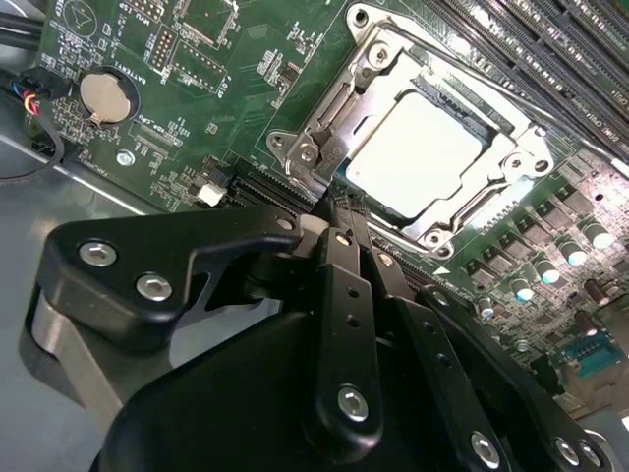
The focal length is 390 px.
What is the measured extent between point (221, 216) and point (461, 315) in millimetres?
74

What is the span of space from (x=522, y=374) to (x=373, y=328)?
0.145ft

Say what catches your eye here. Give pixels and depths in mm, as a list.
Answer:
- cover (324, 128): 153 mm
- cpu (413, 157): 154 mm
- green motherboard (197, 128): 163 mm
- coin battery (100, 95): 152 mm

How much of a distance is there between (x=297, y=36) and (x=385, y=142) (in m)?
0.050

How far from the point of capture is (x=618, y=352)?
203 mm

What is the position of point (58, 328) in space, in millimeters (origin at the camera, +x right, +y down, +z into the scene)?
(-46, 17, 71)

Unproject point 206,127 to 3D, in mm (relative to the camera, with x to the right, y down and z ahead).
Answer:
(-44, -45, 162)

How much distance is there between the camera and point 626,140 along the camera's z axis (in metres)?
0.149

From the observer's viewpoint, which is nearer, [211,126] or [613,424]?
[211,126]

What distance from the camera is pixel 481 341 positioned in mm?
104

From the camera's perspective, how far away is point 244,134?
16.3 cm

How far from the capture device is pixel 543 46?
5.24 inches

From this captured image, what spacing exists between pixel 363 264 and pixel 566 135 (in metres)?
0.099

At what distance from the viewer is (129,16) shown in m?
0.141

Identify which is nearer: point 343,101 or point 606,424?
point 343,101

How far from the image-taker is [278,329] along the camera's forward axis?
0.080 metres

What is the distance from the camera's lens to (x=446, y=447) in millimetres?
64

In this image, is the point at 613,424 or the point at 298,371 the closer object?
the point at 298,371
